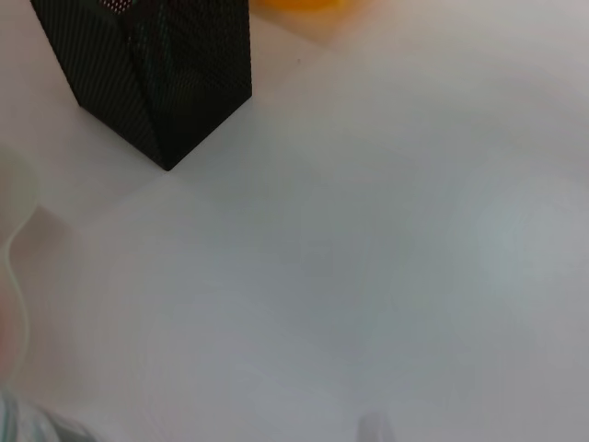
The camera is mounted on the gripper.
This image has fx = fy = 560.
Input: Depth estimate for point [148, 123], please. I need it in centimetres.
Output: 26.5 cm
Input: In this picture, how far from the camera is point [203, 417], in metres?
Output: 0.243 m
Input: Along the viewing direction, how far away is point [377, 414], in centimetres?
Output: 24.6 cm
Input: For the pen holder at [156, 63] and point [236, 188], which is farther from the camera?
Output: point [236, 188]
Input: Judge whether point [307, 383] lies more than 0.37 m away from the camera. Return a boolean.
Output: false
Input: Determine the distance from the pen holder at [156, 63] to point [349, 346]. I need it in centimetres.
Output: 15.2 cm
